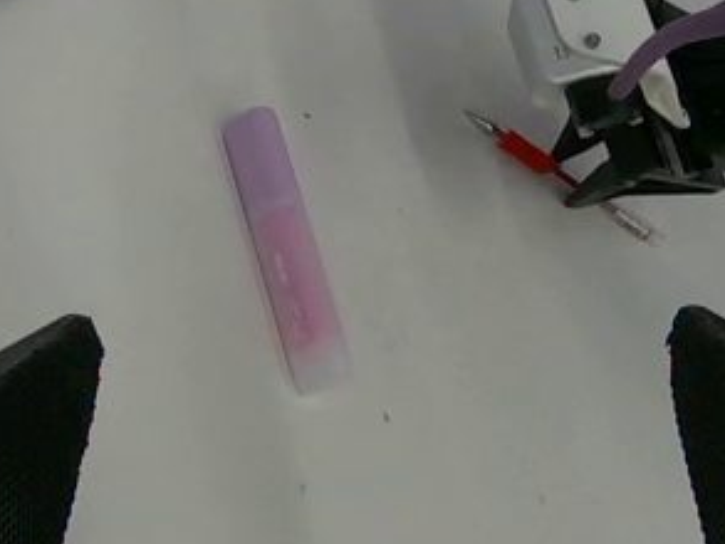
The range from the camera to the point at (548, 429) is 17.2 inches.
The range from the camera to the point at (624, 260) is 20.0 inches.
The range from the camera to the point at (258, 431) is 14.2 inches.
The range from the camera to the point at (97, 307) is 13.6 inches.
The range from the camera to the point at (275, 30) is 17.2 inches.
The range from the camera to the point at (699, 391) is 5.3 inches.
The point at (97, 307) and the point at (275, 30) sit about 6.4 inches from each other.
